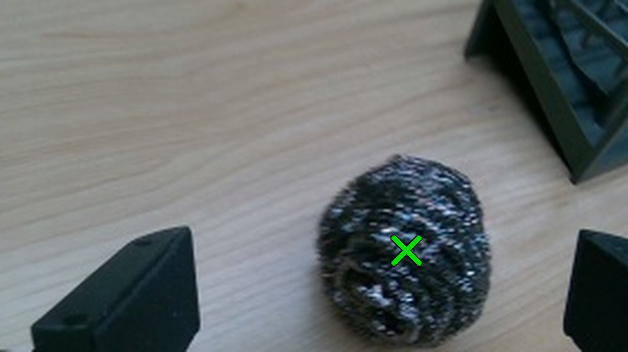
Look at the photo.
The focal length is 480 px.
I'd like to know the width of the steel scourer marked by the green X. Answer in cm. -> Around 5.3cm
